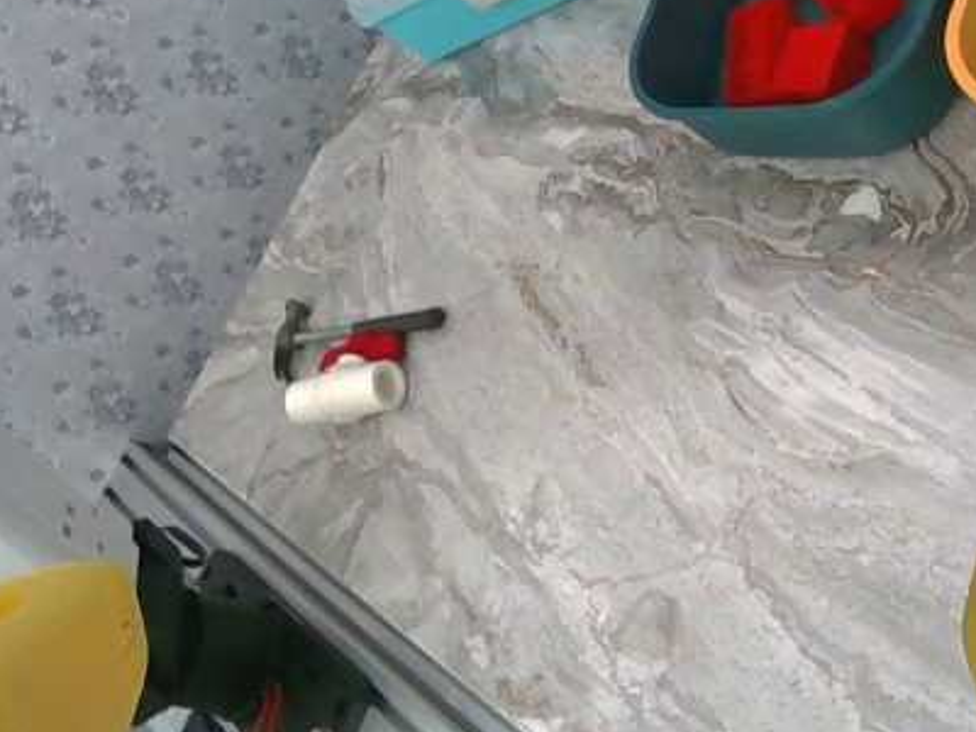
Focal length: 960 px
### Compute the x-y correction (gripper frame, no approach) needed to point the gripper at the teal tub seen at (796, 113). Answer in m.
Shift 0.111 meters to the right and 0.057 meters down.

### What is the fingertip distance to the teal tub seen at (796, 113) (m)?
Around 0.353 meters, I'd say.

